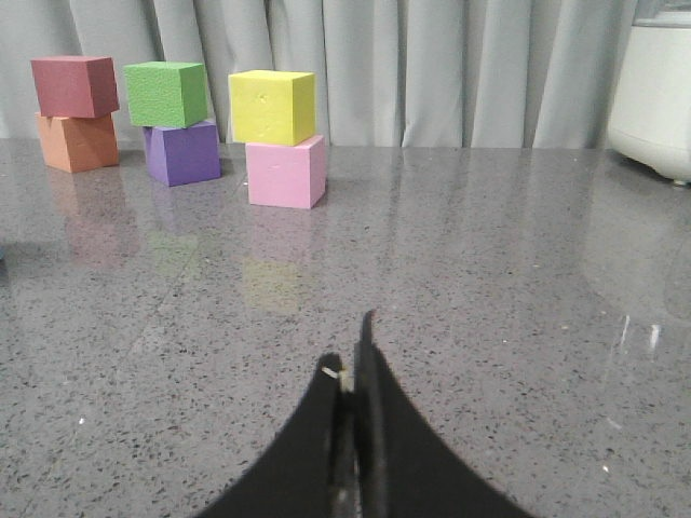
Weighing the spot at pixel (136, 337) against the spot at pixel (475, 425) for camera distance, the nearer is the spot at pixel (475, 425).
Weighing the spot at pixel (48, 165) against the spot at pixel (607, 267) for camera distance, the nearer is the spot at pixel (607, 267).
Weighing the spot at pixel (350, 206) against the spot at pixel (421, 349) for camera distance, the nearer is the spot at pixel (421, 349).
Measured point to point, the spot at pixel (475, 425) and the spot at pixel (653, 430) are 3.1 in apart.
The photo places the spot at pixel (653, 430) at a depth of 9.5 in.
